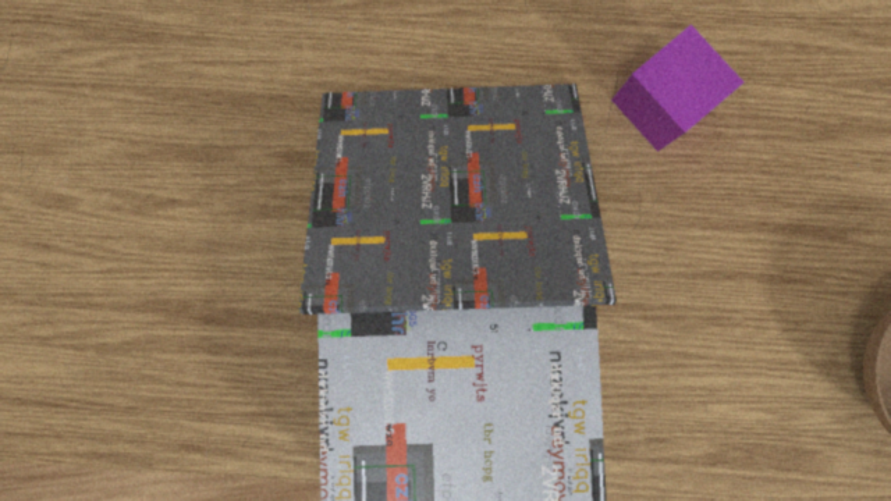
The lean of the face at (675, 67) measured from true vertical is 90 degrees.
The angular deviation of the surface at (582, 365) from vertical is 90 degrees.
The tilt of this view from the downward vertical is 5 degrees.
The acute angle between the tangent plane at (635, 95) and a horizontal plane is 90 degrees.
